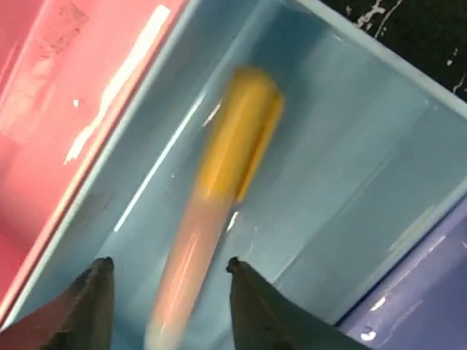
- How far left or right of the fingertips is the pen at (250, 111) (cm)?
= 2.6 to the right
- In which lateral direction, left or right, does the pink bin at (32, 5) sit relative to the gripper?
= left
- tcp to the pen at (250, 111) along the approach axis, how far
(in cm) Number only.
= 4.5
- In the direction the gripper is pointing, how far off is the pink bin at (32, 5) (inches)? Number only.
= 3.9
